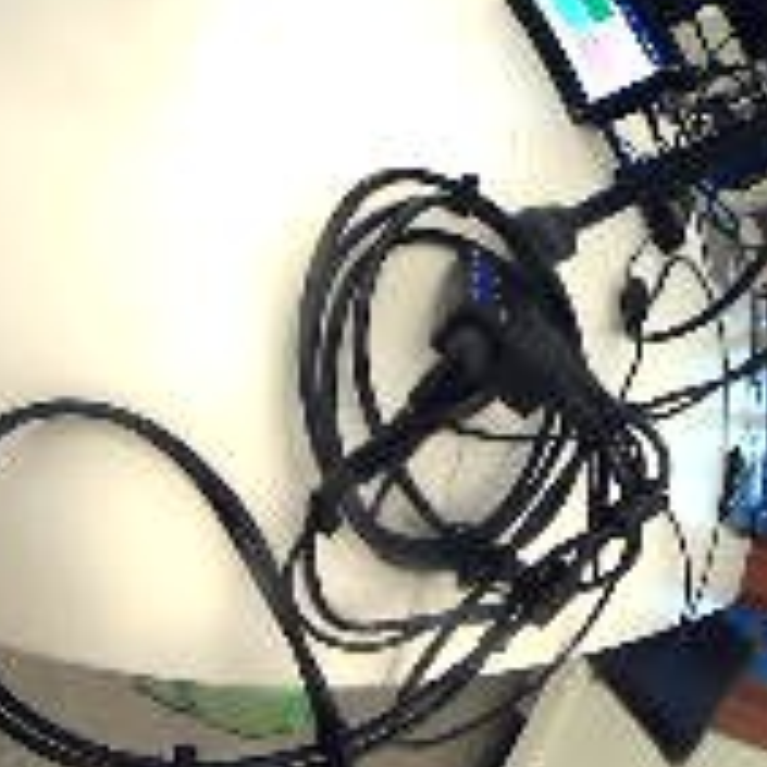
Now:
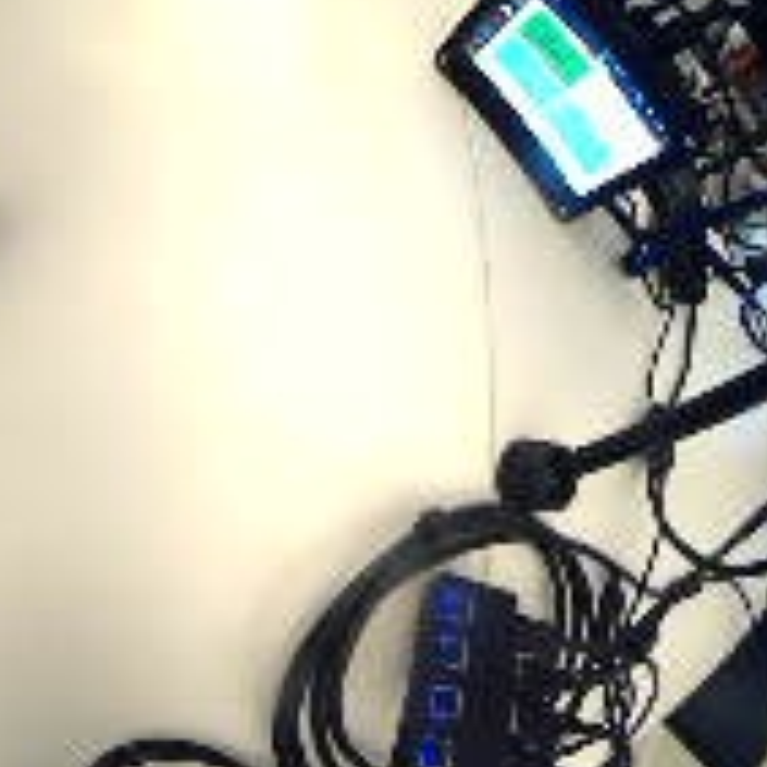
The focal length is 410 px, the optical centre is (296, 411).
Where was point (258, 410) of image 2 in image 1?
[345, 75]
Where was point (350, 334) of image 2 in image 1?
[418, 76]
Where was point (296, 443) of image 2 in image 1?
[366, 107]
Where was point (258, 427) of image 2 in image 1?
[342, 83]
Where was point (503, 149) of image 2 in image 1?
[542, 67]
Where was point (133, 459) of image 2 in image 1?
[242, 54]
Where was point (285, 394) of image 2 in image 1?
[366, 78]
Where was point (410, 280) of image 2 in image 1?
[463, 77]
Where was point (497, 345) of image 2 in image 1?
[517, 151]
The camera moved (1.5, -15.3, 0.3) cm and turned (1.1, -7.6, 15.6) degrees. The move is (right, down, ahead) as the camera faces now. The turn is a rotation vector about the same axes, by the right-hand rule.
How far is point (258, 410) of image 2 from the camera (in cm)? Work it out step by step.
In image 1: (345, 75)
Lens distortion: too large to triangulate
Depth ≈ 15.1 cm
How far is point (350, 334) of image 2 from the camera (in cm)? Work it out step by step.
In image 1: (418, 76)
Lens distortion: too large to triangulate
Depth ≈ 16.3 cm
